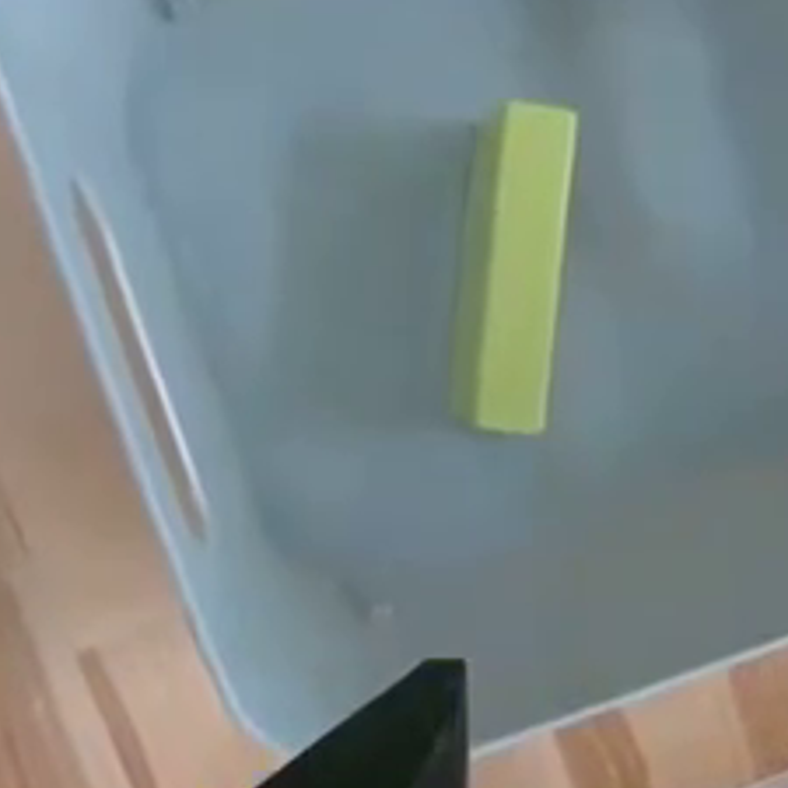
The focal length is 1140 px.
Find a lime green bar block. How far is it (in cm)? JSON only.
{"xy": [520, 173], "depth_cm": 21.4}
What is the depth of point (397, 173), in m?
0.236
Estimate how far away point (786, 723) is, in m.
0.285
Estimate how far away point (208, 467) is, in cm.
23.0
